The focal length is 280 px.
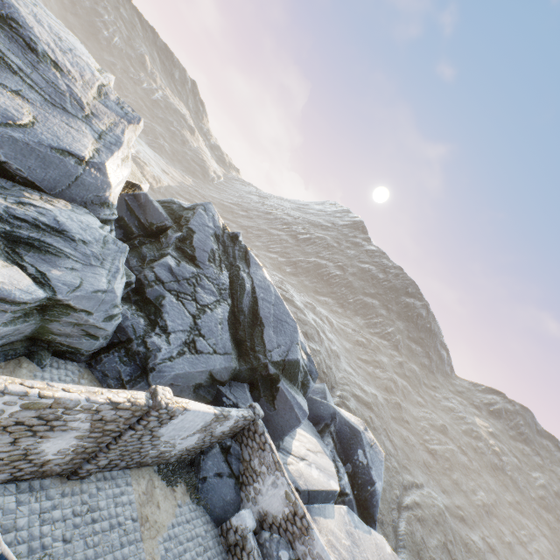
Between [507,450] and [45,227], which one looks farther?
[507,450]

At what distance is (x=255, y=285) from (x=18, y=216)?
1112 centimetres

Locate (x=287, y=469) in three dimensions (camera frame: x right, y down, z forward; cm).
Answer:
(35, 895, 1323)

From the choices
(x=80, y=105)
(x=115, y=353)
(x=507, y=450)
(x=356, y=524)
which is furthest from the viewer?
(x=507, y=450)

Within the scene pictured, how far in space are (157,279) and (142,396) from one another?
6598mm

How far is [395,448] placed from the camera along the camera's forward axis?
133 feet

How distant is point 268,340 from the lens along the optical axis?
15898 mm

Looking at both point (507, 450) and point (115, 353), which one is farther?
point (507, 450)

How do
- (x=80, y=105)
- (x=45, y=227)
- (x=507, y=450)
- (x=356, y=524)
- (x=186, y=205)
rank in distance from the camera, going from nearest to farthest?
(x=45, y=227) < (x=80, y=105) < (x=356, y=524) < (x=186, y=205) < (x=507, y=450)

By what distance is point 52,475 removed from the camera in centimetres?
717

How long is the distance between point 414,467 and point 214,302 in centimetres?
4290

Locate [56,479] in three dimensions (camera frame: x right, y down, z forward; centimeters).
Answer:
(-583, 519, 730)

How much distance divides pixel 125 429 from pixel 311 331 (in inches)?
1426

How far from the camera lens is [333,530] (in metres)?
12.7

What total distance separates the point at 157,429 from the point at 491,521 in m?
60.4

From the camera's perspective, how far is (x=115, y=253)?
11.2m

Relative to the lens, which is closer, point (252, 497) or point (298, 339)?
point (252, 497)

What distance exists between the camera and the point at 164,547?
8445 millimetres

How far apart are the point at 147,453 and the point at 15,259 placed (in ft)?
23.7

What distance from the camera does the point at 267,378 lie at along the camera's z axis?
50.1ft

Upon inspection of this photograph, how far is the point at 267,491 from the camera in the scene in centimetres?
1124

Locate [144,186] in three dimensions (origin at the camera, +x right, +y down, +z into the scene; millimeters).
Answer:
(-8887, -6126, 18406)

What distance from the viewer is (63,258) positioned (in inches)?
364
